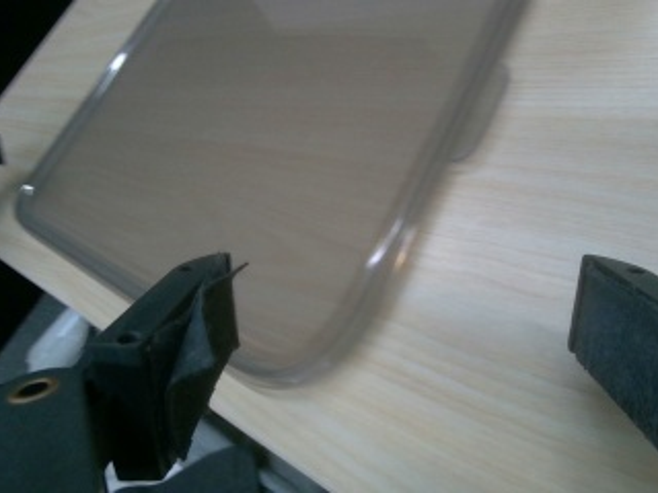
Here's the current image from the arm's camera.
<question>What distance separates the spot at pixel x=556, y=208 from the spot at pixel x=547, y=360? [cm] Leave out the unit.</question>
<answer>4.7</answer>
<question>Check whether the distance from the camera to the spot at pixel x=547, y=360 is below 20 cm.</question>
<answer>yes</answer>
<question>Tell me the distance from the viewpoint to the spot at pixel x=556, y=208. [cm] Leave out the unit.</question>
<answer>13.3</answer>
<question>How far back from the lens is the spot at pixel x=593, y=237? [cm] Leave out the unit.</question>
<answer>12.4</answer>
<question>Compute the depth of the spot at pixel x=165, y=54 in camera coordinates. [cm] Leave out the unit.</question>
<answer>33.2</answer>
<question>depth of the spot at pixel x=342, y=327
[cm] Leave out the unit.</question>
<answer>15.6</answer>
